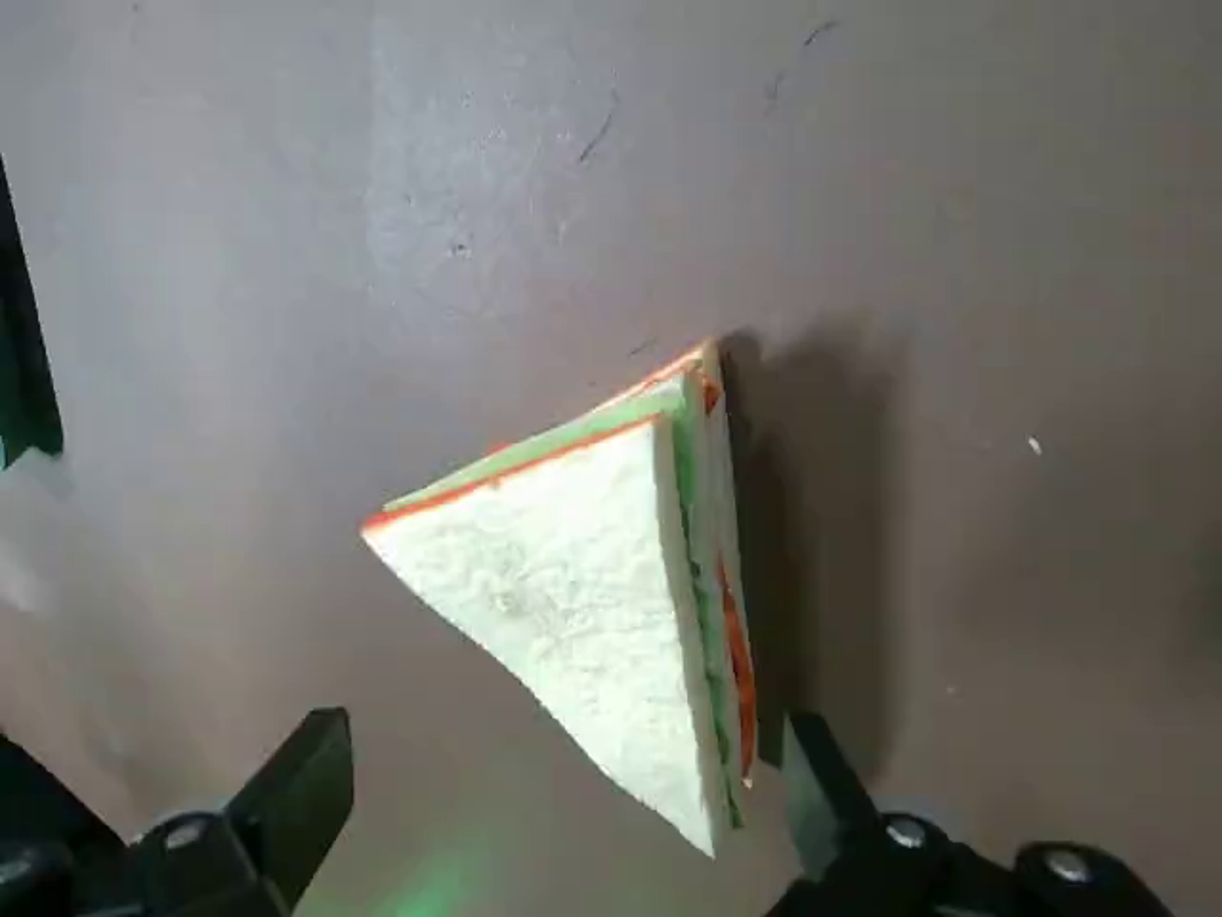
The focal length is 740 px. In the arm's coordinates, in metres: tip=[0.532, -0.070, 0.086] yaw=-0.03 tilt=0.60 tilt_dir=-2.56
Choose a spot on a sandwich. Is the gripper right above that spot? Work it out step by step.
Sandwich: pixel (575, 595)
Going straight down, the gripper lands at: (655, 620)
Error right in the picture: about -0.023 m
Error up in the picture: about 0.001 m
Picture right, in the arm's axes = (cos(yaw), sin(yaw)) = (cos(-0.03), sin(-0.03)) = (1.000, -0.030)
Picture up, in the arm's axes = (-sin(yaw), cos(yaw)) = (0.030, 1.000)
Move = error right * picture right + error up * picture up = -0.023 * (1.000, -0.030) + 0.001 * (0.030, 1.000) = (-0.023, 0.002) m
Goal = tip + move = (0.532, -0.070) + (-0.023, 0.002) = (0.509, -0.068) m
Distance to move = sqrt((-0.023)^2 + 0.002^2) = 0.023 m
Lined up (within 0.02 m)? 0.023 >= 0.02, so no
